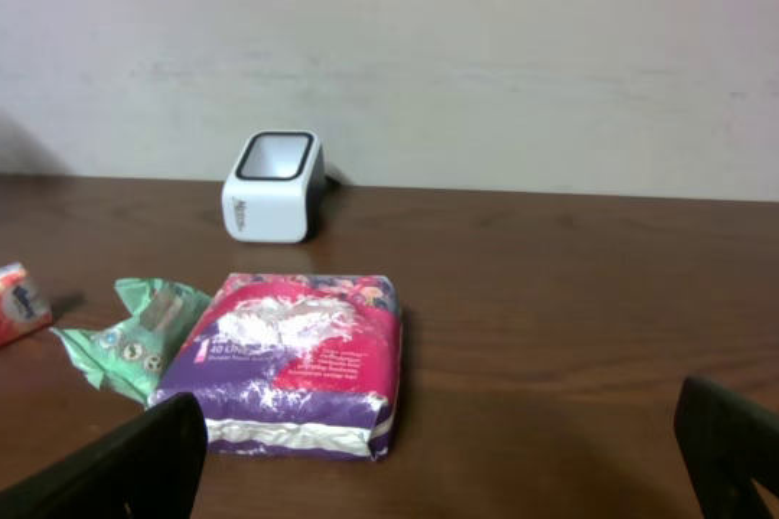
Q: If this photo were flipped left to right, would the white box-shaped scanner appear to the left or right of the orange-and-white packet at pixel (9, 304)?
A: left
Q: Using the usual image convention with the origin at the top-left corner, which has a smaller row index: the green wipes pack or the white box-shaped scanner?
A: the white box-shaped scanner
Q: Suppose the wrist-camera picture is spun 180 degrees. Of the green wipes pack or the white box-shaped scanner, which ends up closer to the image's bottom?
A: the white box-shaped scanner
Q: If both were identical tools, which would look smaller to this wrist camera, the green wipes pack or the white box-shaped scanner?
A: the white box-shaped scanner
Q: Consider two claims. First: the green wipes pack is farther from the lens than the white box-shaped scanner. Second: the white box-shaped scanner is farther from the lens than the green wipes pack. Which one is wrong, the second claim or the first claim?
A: the first claim
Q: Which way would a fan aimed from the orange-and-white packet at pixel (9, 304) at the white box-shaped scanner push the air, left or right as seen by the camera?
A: right
